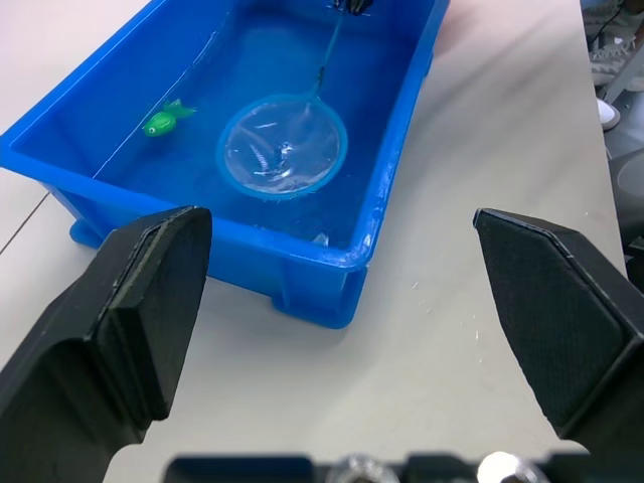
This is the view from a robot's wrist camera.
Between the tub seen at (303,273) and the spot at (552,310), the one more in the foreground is the spot at (552,310).
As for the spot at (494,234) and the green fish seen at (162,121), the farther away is the green fish seen at (162,121).
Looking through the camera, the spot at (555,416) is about 6.8 cm away.
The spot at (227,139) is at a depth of 23.5 cm.
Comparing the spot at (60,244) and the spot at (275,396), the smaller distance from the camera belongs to the spot at (275,396).
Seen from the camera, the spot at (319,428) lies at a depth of 19.1 cm.
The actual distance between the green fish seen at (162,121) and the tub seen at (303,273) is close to 16.5 cm.
